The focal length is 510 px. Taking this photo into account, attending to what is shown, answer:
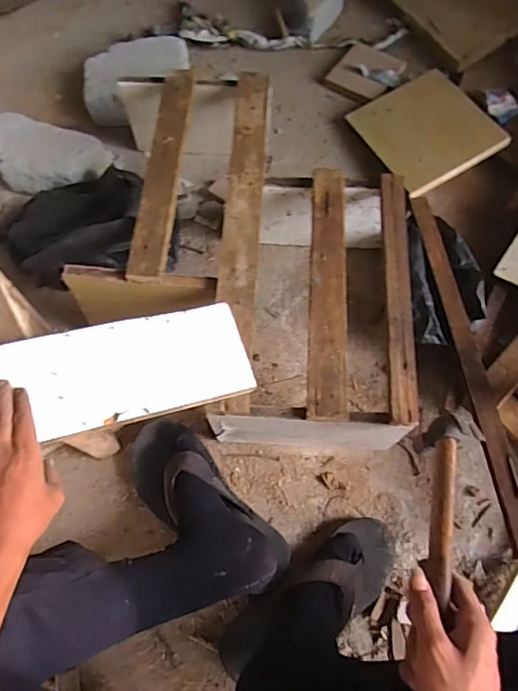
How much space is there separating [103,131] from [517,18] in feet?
2.864

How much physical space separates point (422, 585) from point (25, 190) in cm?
87.6

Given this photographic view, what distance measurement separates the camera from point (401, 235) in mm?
681

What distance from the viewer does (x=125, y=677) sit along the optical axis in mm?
669

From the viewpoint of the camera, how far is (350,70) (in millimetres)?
1005

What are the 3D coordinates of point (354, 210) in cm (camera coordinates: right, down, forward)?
(14.6, -20.6, 77.6)

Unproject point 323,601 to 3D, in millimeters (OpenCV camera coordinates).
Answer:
(79, 313, 621)

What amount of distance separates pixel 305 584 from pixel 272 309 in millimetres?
409

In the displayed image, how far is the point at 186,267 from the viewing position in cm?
87.1

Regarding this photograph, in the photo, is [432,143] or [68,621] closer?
[68,621]

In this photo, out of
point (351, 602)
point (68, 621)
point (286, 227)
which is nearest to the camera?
point (68, 621)

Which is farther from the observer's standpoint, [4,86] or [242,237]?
[4,86]

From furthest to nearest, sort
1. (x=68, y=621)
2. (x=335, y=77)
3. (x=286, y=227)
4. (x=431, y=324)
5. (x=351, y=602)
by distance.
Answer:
(x=335, y=77) → (x=286, y=227) → (x=431, y=324) → (x=351, y=602) → (x=68, y=621)

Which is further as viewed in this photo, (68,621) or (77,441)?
(77,441)

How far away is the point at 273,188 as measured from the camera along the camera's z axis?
2.468 ft

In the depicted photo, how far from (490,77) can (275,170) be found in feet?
1.542

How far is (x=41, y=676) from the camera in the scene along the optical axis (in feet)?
1.448

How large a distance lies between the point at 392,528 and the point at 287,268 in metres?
0.435

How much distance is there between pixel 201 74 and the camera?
41.40 inches

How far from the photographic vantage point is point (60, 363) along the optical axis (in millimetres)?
553

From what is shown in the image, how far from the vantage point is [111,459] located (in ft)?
2.425

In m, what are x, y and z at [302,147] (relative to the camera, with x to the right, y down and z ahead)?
(0.081, -0.370, 0.951)

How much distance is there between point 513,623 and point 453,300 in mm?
437
